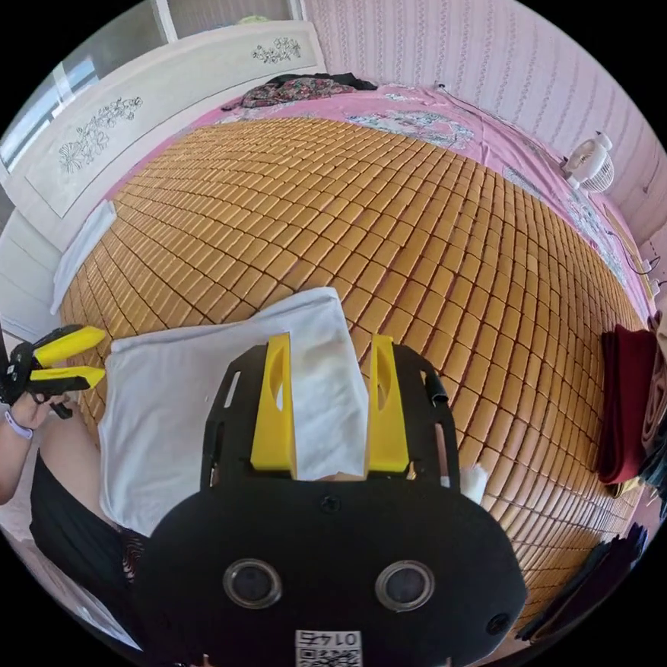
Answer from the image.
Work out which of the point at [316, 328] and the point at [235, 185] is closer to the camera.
point at [316, 328]

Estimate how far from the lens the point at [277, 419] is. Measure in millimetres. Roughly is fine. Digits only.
70

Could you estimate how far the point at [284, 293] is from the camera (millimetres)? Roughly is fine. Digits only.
231

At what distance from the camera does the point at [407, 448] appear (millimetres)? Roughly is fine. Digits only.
61

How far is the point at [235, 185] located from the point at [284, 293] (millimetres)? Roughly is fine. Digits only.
277

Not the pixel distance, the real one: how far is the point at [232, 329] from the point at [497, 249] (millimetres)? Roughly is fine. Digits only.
368

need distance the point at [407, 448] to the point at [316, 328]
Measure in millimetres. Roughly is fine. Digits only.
165

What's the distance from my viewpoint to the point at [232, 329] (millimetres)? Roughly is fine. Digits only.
218

